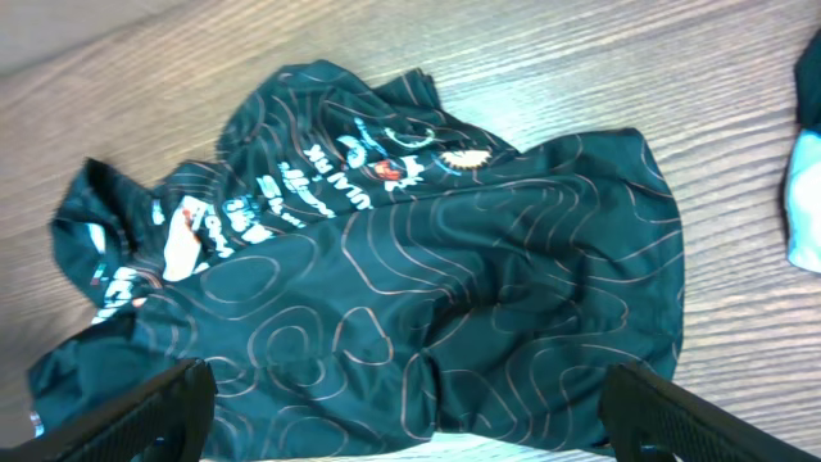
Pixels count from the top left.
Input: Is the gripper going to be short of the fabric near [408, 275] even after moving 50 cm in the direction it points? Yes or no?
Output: No
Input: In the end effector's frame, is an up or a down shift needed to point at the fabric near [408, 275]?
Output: Down
